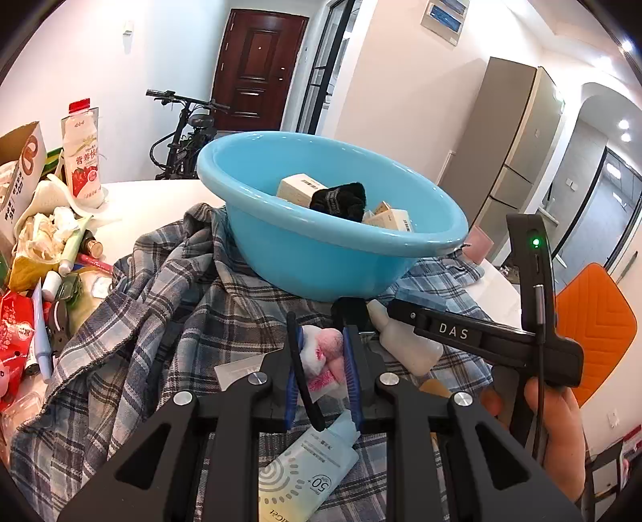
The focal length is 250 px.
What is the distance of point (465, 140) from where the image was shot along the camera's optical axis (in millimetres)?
1402

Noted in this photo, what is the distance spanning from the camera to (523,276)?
0.115 m

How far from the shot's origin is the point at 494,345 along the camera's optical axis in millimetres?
109

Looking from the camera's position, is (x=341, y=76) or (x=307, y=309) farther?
(x=341, y=76)

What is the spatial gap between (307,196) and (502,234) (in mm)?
1952

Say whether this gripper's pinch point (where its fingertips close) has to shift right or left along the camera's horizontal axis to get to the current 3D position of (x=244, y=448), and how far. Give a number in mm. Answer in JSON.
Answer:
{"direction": "left", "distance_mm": 18}

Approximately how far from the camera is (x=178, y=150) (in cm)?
104.7

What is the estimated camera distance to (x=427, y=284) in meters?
0.323

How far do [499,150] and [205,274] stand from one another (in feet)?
5.737

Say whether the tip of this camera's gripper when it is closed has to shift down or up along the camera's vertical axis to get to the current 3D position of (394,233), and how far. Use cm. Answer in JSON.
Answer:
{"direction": "up", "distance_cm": 5.7}

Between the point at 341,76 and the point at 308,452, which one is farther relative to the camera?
the point at 341,76

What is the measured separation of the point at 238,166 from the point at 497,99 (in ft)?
5.920

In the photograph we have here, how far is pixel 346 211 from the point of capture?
0.239 m

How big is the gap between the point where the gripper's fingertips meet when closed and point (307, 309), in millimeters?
112

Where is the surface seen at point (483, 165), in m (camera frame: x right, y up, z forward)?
(1.111, 0.697, 1.290)

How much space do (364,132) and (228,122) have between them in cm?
284.9

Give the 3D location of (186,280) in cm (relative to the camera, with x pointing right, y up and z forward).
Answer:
(-11.0, -1.0, 18.3)

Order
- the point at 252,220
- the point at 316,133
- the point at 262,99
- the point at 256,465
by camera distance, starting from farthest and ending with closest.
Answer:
1. the point at 262,99
2. the point at 316,133
3. the point at 252,220
4. the point at 256,465

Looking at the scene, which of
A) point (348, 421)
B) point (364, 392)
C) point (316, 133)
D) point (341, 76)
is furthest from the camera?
point (316, 133)

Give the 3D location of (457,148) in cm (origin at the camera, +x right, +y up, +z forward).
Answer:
(103.7, 89.8, 148.3)

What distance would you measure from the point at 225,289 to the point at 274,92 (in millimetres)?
3909

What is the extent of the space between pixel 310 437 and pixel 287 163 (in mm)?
345

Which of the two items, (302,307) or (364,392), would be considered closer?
(364,392)

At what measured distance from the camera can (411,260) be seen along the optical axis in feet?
0.672

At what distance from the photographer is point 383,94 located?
3.908ft

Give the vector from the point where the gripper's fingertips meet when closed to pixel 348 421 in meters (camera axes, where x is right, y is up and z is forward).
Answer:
(0.021, -0.076, 0.023)

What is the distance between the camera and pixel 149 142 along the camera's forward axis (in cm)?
122.9
